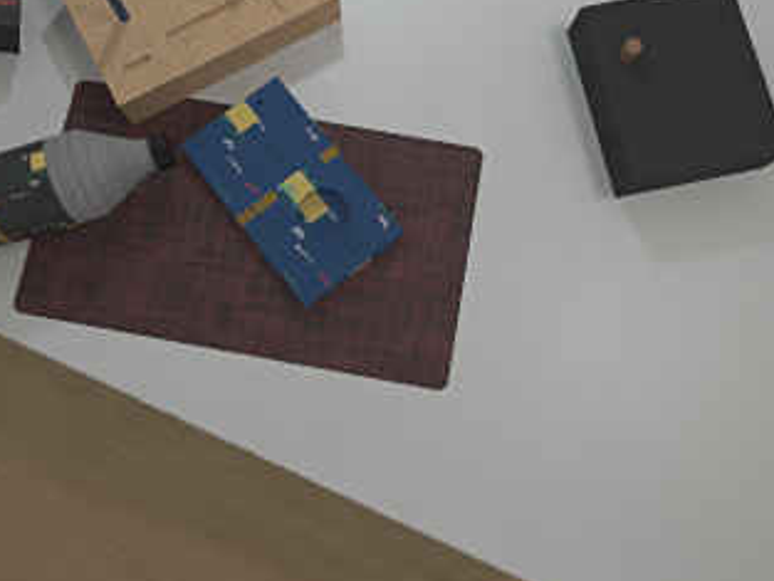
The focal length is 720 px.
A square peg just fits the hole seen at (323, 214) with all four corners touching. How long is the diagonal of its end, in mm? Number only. 42
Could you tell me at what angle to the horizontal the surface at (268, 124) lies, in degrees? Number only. 0
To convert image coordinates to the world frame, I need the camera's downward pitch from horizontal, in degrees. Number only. 81
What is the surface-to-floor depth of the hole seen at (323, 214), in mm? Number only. 10
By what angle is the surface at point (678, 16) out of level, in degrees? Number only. 0
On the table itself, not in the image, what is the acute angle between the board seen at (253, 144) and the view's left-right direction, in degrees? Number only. 51
